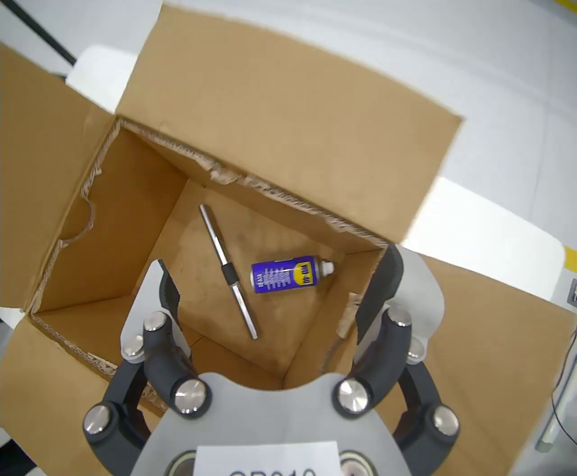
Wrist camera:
Taking depth into account, what's the distance between pixel (238, 314) and the spray can at (289, 274)? No need to be exact.
=> 5 inches
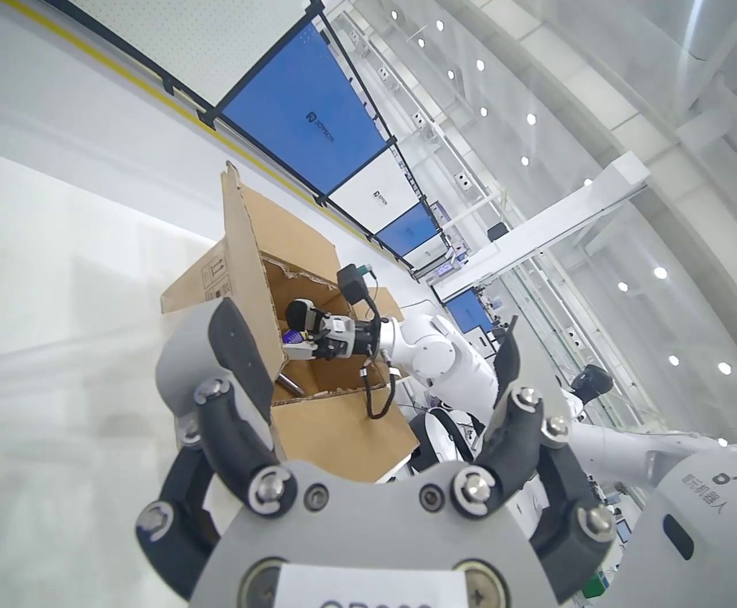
Taking depth into account, what's the distance between pixel (494, 100) and pixel (358, 287)? No need to be exact.
=> 301 inches
